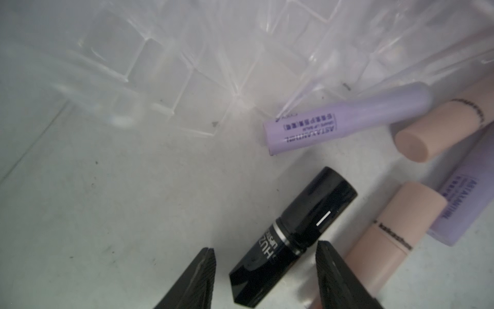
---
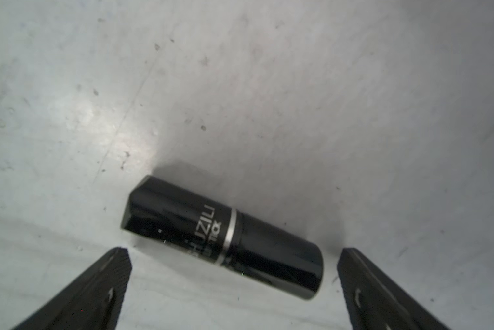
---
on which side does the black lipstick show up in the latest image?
left
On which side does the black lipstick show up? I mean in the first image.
right
